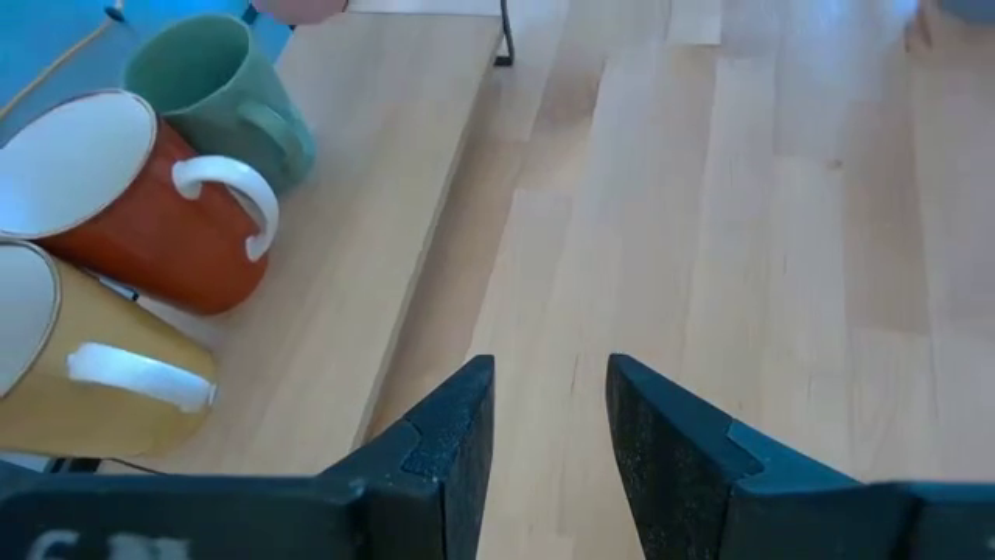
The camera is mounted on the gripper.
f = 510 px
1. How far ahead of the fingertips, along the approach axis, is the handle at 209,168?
~6.4 inches
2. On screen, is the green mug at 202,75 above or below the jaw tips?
above
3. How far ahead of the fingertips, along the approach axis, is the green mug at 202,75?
~10.6 inches
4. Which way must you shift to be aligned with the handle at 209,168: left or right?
left
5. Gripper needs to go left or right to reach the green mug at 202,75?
left
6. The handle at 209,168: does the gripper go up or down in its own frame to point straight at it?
up
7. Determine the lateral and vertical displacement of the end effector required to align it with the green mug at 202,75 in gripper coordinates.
left 8.4 inches, up 2.9 inches
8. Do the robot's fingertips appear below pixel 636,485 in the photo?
no
